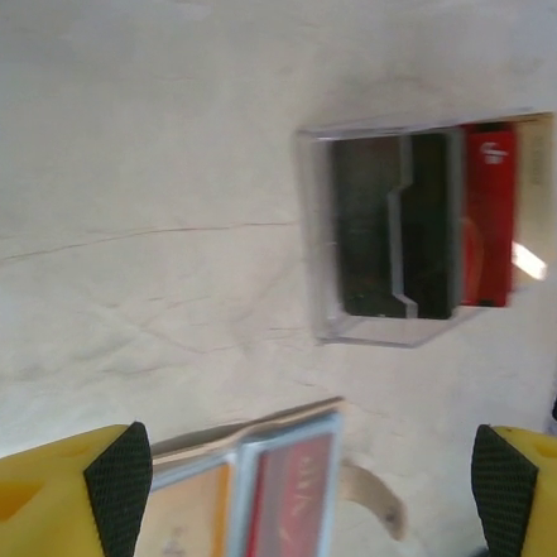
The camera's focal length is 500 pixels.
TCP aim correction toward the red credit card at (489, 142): 86 millimeters right, 22 millimeters up.
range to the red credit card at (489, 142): 234 millimeters.
